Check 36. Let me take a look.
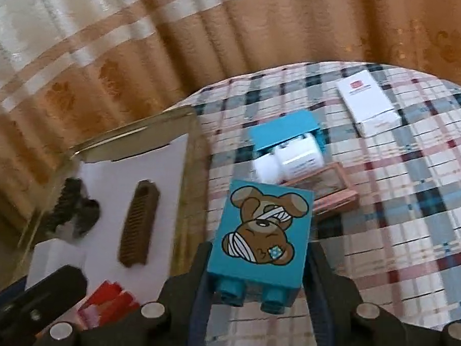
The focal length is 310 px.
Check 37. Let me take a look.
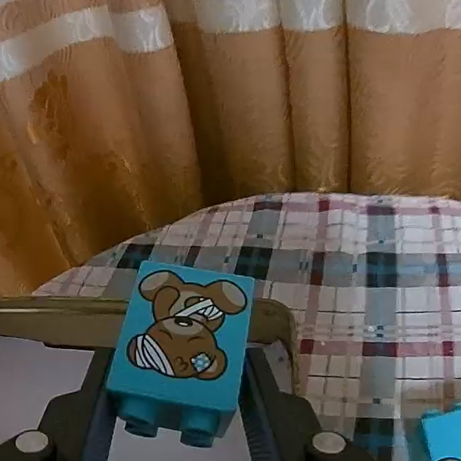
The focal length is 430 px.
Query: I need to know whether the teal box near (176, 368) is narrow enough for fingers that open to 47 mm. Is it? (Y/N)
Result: Y
